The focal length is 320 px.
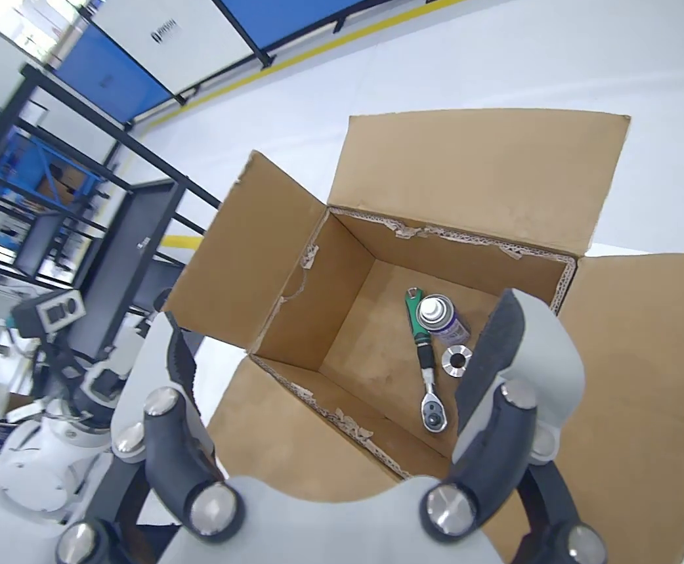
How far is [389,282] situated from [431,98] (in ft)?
4.502

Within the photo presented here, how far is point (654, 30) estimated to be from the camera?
102.5 cm

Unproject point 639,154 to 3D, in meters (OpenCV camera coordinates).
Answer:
(0.926, -0.394, 0.923)

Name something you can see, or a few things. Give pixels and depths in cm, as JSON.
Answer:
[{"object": "wrench", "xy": [422, 353], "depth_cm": 43.3}]

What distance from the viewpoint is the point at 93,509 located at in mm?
66

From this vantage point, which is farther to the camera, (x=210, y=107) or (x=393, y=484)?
(x=210, y=107)

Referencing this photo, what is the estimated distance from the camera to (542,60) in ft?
4.084

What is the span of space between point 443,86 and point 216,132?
1841 millimetres

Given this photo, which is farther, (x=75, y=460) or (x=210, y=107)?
(x=210, y=107)

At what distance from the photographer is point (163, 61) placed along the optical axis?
9.241ft

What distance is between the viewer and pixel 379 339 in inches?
19.26

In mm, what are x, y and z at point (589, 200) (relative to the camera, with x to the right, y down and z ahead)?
(199, -65, 248)

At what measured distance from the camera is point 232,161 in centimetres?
218.2

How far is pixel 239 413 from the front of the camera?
1.240ft

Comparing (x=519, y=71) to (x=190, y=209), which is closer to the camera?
(x=519, y=71)

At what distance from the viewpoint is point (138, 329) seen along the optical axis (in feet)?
1.174

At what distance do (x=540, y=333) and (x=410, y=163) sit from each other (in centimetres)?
31.3

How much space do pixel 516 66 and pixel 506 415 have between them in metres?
1.715
